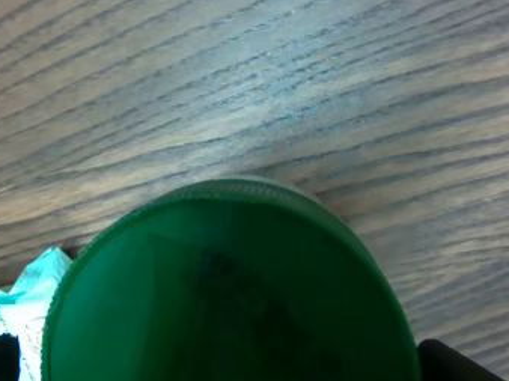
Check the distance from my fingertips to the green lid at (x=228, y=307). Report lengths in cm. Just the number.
2.0
